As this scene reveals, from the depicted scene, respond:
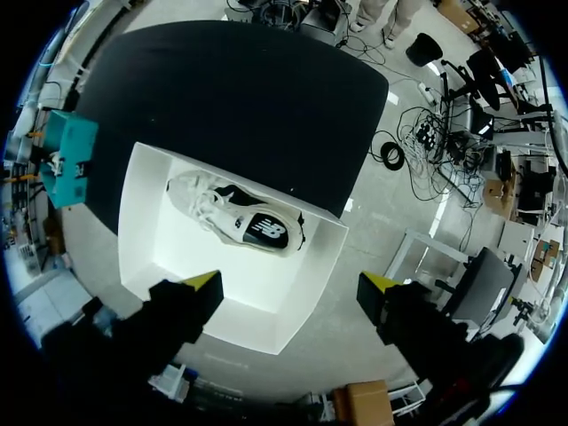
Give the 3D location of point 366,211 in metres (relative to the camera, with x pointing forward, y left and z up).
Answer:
(1.208, -0.535, -0.019)

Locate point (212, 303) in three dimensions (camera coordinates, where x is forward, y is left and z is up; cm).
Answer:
(8.9, 4.2, -5.3)

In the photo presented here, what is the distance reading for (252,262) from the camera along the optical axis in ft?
1.325

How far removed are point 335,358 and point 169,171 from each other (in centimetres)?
216.4

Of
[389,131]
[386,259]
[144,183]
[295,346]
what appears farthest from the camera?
[295,346]

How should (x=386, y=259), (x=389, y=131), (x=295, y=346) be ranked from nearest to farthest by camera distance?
1. (x=389, y=131)
2. (x=386, y=259)
3. (x=295, y=346)

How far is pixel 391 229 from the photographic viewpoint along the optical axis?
4.068 feet

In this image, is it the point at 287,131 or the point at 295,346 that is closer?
the point at 287,131

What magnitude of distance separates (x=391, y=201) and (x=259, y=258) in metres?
1.150

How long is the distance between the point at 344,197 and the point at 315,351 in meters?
1.783

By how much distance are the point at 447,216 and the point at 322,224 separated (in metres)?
1.641

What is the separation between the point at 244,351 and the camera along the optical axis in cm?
141.8

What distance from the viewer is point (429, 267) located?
1.264 metres

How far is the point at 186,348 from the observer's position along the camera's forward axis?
141.4 centimetres

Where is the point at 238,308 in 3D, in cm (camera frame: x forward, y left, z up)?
(39.7, 12.1, -24.2)

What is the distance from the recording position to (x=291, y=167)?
0.380 metres

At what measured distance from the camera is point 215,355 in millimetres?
1431

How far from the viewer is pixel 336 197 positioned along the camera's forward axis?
1.290ft

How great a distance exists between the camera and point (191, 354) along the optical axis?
1434 millimetres

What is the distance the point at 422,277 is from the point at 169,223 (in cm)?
184.1

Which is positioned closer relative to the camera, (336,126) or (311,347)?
(336,126)

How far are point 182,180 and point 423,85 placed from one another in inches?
71.48
